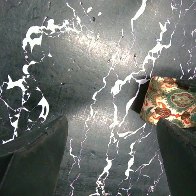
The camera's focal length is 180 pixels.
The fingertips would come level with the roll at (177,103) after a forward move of 4 centimetres.
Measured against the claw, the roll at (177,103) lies right.
